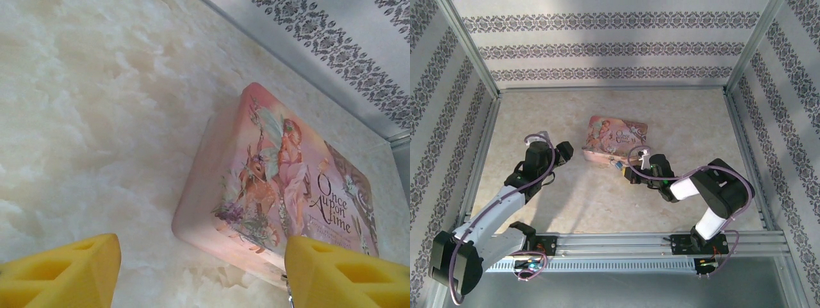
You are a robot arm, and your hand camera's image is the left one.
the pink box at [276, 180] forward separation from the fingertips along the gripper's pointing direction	14.3 cm
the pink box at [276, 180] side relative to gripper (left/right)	Right
